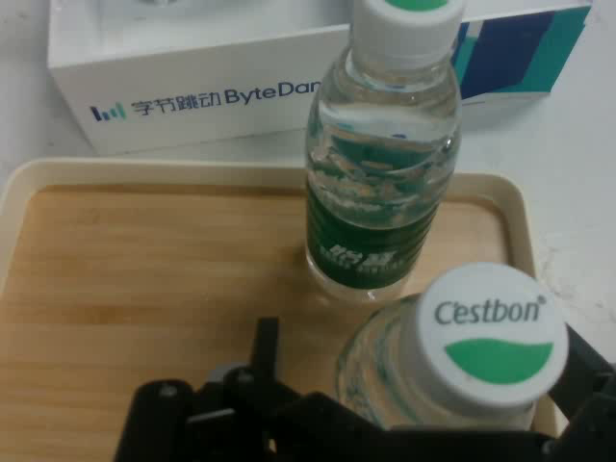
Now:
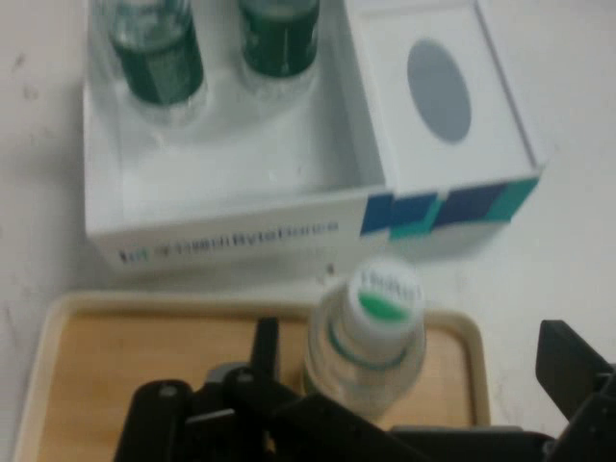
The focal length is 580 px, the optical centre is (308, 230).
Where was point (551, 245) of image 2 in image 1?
[600, 114]
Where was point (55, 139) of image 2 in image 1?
[32, 15]
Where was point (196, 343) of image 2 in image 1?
[183, 217]
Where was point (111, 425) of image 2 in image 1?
[80, 305]
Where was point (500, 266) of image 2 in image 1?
[540, 136]
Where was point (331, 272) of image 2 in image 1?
hidden
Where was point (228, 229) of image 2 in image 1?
[218, 73]
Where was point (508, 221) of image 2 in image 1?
[548, 92]
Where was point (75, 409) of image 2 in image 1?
[39, 287]
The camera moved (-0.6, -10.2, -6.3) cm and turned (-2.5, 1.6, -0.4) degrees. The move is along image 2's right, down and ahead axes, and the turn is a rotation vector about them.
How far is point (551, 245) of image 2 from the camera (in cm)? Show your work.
In image 1: (600, 114)
Lens distortion: small
With the camera's turn undone = (600, 114) rotated by (2.5, -1.6, 0.4) degrees = (584, 91)
Shift in y = 91 − 245 = -154 px
Pixels from centre = 91 − 230 = -139 px
Depth = (focal length × move down − pixels from centre × move ahead) ÷ shift = (580 × (-10.2) − (-139) × (-6.3)) ÷ (-154) = (-5916 − 875.7) ÷ (-154) = -6791.7 ÷ (-154) = 44.1 cm
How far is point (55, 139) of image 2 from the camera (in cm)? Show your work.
In image 1: (32, 15)
Lens distortion: small
With the camera's turn undone = (32, 15) rotated by (2.5, -1.6, 0.4) degrees = (8, -20)
Shift in y = -20 − 139 = -159 px
Pixels from centre = -20 − 230 = -250 px
Depth = (focal length × move down − pixels from centre × move ahead) ÷ shift = (580 × (-10.2) − (-250) × (-6.3)) ÷ (-159) = (-5916 − 1575) ÷ (-159) = -7491 ÷ (-159) = 47.1 cm
